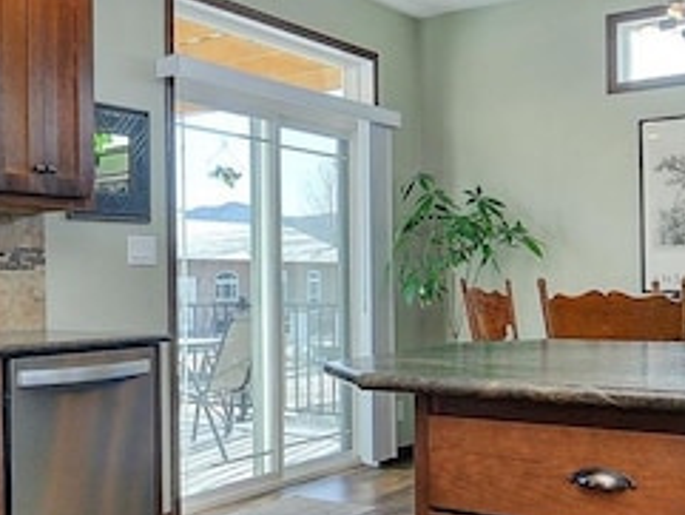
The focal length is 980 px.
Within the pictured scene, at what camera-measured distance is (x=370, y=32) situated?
616 centimetres

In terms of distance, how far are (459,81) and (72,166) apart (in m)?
3.64

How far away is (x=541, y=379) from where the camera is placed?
1.76 m

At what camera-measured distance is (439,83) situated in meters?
6.64

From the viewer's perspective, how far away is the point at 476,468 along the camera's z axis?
1.83 meters

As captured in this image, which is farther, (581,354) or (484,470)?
(581,354)

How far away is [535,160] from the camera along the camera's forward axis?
633 cm

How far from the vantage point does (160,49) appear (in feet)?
14.5

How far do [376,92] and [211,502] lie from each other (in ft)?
9.00

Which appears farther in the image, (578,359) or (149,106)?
(149,106)

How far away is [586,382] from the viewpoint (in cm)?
172

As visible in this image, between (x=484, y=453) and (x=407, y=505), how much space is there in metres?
3.24

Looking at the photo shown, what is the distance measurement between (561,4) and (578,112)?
0.67m

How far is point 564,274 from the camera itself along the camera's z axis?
624 cm

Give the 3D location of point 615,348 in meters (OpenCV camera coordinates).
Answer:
(0.62, 0.21, 2.44)

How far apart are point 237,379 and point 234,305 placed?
1.25 feet

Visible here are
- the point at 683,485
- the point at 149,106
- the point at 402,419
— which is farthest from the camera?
the point at 402,419

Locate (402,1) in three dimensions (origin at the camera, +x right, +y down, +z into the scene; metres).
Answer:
(0.34, -1.58, 6.28)

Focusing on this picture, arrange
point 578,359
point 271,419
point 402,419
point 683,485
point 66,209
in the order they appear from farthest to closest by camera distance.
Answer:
point 402,419, point 271,419, point 66,209, point 578,359, point 683,485

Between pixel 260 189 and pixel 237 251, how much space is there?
371mm

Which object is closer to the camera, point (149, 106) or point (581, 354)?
point (581, 354)

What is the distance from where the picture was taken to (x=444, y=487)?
1.86m

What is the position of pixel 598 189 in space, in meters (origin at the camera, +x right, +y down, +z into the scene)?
(1.46, -0.40, 6.13)
